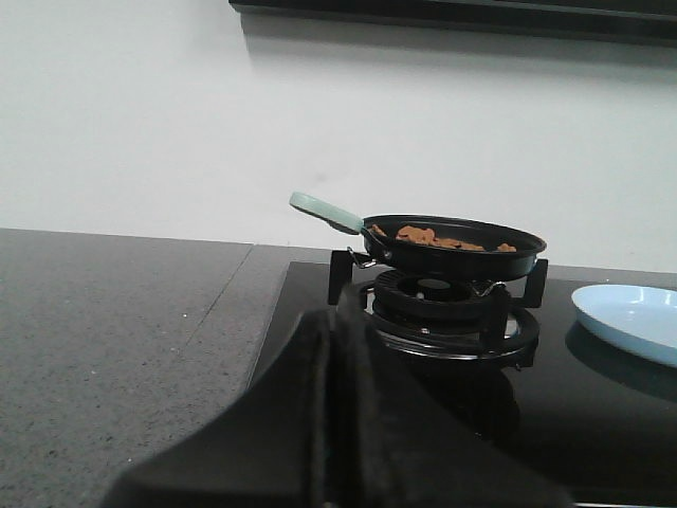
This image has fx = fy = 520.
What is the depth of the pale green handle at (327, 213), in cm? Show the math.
Actual size ≈ 6.5 cm
Edge pixels: (290, 197), (362, 229)
Apparent size = √((362 - 290)² + (229 - 197)²) = 79 px
Depth = focal length · actual size / apparent size = 520 · 6.5 / 79 = 42.8 cm
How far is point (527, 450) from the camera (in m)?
0.30
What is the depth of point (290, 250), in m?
0.73
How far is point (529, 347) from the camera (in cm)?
44.2
